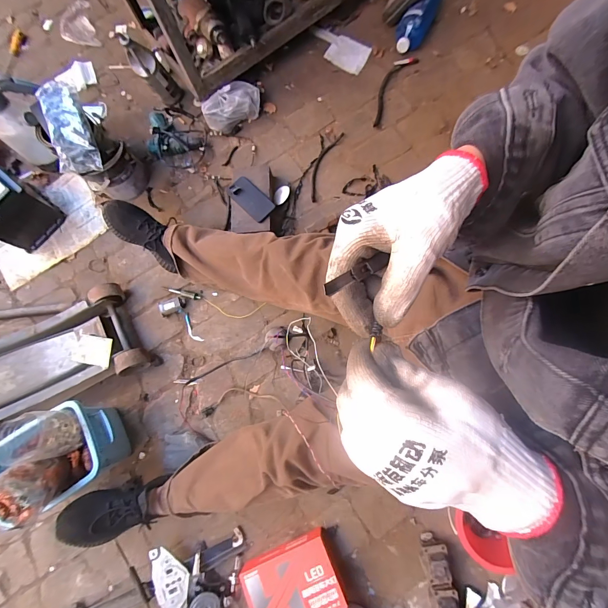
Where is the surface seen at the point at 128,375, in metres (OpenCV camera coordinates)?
(-0.487, 0.197, 0.916)

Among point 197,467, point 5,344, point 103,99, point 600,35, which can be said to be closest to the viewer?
point 600,35

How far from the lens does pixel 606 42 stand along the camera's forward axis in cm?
22.6

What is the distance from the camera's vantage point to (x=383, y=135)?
1031mm

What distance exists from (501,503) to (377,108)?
1.146m

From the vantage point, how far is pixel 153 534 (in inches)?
32.87

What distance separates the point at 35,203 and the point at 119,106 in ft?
1.392

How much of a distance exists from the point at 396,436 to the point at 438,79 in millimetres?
1272

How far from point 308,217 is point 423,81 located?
0.621 meters

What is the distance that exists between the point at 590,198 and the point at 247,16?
1.139 m

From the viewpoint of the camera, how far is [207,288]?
3.163 feet

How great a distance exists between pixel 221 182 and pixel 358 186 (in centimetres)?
43.1

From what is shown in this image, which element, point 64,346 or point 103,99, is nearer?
point 64,346

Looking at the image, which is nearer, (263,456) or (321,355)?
(263,456)

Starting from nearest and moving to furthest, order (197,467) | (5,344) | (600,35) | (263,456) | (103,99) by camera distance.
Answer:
(600,35) < (263,456) < (197,467) < (5,344) < (103,99)

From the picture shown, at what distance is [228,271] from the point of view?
32.14 inches

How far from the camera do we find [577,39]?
237mm

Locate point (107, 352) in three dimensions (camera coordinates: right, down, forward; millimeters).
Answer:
(-519, 128, 870)

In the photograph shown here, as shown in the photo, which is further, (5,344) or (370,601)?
(5,344)

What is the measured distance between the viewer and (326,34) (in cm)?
109.6

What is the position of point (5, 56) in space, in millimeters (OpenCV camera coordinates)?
(-1011, -841, 1105)

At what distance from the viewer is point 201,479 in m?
0.713

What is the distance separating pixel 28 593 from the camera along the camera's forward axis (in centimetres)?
84.1
